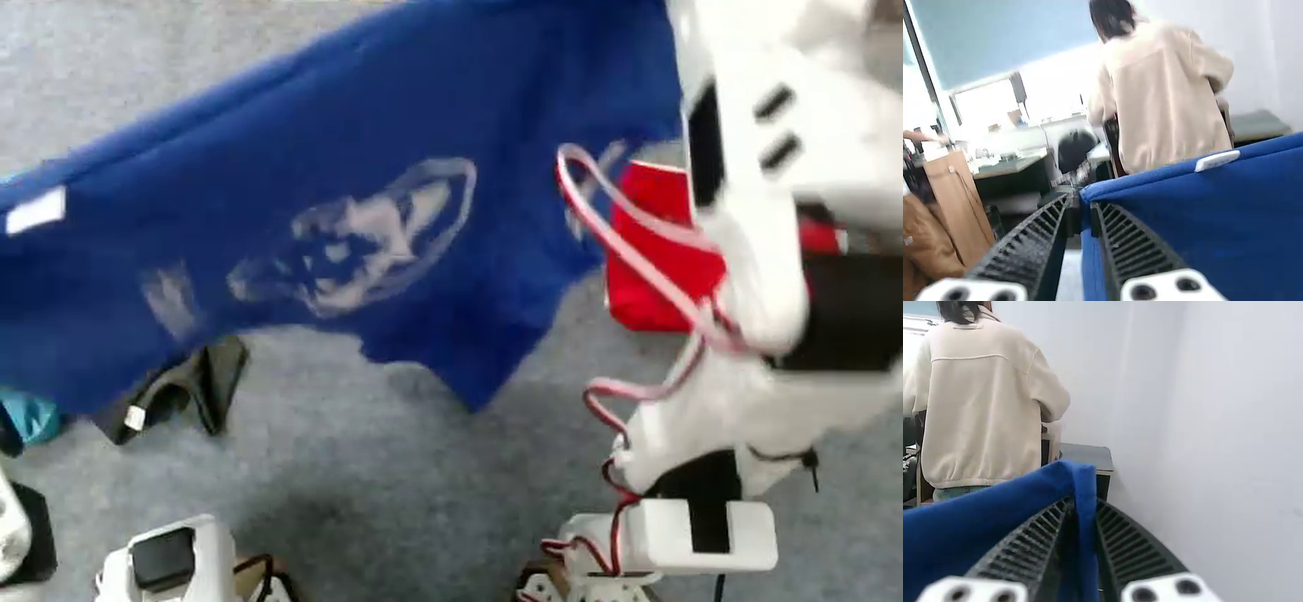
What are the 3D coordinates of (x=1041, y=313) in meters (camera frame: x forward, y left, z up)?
(1.492, 0.305, 0.703)

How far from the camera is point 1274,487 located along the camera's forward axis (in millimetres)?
707

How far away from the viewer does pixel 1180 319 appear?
50.87 inches

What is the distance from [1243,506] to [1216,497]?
0.417 ft

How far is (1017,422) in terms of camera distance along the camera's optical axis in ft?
2.83

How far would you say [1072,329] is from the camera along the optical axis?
59.15 inches

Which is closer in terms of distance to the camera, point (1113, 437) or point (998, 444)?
point (998, 444)

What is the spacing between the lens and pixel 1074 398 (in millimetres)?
1588

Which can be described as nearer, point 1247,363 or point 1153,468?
point 1247,363

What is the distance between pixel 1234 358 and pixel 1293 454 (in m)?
0.37

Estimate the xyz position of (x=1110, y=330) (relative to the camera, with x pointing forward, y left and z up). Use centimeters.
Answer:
(148.7, -5.8, 61.3)

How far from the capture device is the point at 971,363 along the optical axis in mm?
816

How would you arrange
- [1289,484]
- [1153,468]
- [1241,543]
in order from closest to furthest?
[1289,484] < [1241,543] < [1153,468]

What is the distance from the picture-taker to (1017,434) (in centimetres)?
86.2

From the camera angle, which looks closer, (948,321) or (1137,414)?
(948,321)

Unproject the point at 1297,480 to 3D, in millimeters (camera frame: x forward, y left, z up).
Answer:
(646, -448, -73)

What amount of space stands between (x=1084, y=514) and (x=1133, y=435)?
1430mm

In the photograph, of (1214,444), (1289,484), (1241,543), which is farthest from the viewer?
(1214,444)

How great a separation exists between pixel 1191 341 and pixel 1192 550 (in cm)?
82.0

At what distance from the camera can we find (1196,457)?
1068 mm

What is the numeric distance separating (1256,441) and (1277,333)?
11.05 inches

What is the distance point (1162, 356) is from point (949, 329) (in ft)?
3.10

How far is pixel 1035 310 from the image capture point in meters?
1.49
